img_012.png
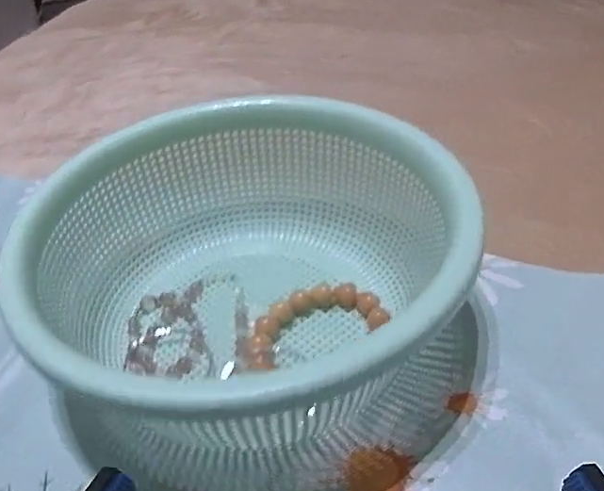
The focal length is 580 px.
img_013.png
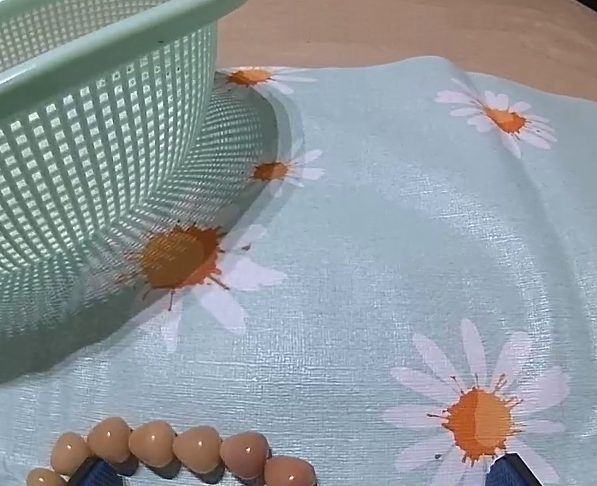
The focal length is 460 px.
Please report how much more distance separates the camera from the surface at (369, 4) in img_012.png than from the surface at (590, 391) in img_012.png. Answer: 57.4cm
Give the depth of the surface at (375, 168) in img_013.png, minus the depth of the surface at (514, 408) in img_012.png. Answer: -6.4cm
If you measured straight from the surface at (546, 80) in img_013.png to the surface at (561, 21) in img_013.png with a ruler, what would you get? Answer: 27.8cm
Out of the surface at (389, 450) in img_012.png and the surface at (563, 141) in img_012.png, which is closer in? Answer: the surface at (389, 450) in img_012.png
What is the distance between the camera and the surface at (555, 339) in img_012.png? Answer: 25.8cm
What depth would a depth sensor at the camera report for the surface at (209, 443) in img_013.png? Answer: 9.4cm
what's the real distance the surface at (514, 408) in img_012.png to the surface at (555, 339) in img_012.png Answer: 4.7cm
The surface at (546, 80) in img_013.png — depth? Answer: 25.4cm
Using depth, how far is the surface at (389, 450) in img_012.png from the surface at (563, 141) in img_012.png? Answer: 30.9cm
